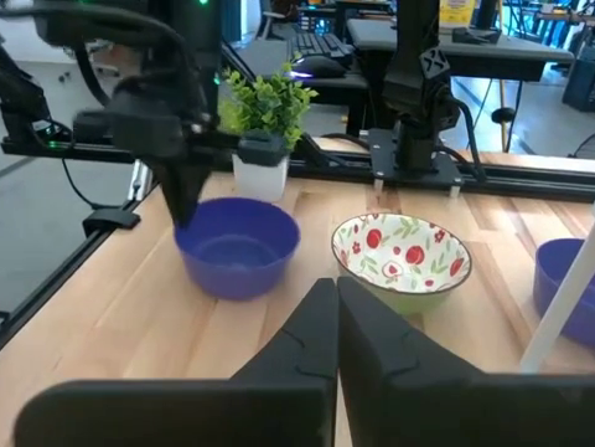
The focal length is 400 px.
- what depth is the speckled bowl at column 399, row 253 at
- 39.9 cm
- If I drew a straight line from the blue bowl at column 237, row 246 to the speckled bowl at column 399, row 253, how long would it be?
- 17.0 cm
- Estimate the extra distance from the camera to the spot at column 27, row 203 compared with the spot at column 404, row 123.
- 152.8 cm
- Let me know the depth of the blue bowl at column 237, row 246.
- 43.6 cm
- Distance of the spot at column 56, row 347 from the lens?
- 31.1 cm
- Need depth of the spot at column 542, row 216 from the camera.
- 51.7 cm
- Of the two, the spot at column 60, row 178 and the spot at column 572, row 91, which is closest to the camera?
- The spot at column 60, row 178
